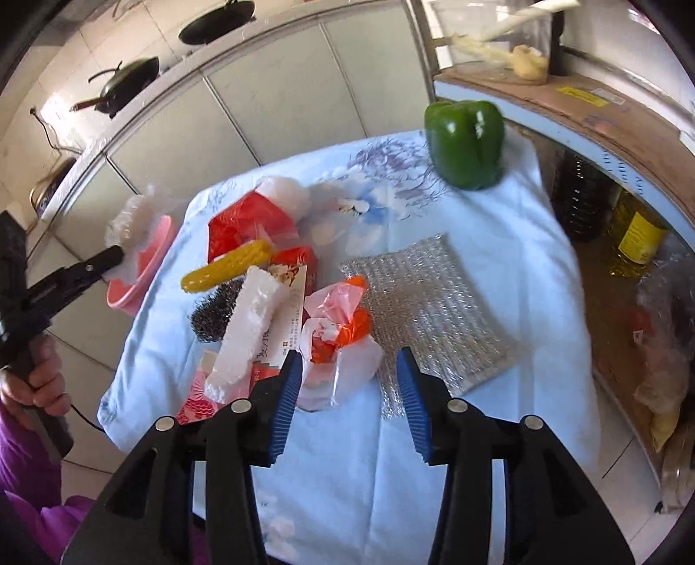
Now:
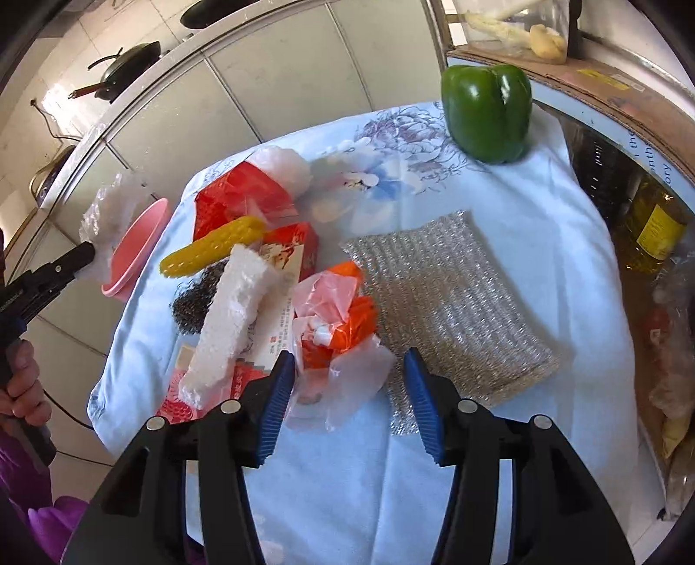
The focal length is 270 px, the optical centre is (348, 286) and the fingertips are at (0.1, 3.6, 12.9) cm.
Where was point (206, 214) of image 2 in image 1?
[219, 237]
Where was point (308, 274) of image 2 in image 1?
[313, 289]
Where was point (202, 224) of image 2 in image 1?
[216, 246]
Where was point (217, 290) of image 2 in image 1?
[236, 304]
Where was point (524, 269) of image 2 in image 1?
[492, 282]
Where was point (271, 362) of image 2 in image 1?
[282, 361]
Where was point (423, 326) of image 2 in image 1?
[405, 331]
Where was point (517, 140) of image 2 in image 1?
[491, 168]
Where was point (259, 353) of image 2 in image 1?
[273, 355]
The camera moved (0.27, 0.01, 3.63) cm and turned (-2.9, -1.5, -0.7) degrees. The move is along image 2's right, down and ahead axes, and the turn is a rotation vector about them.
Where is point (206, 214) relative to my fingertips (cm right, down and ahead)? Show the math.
Same point in image 1: (219, 237)
Lens distortion: too large to triangulate
Depth ≈ 18.9 cm
Right of the camera ≈ -11.3 cm
Down from the camera ≈ -5.8 cm
From the fingertips = (right, down, depth) - fingertips = (-11.3, -5.8, 18.9) - (0.1, 3.6, 12.9) = (-11.4, -9.4, 6.0) cm
Between the fingers? no
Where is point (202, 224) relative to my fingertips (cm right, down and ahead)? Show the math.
Same point in image 1: (216, 246)
Lens distortion: too large to triangulate
Depth ≈ 19.1 cm
Right of the camera ≈ -11.8 cm
Down from the camera ≈ -5.0 cm
From the fingertips = (right, down, depth) - fingertips = (-11.8, -5.0, 19.1) - (0.1, 3.6, 12.9) = (-11.9, -8.6, 6.2) cm
Between the fingers? no
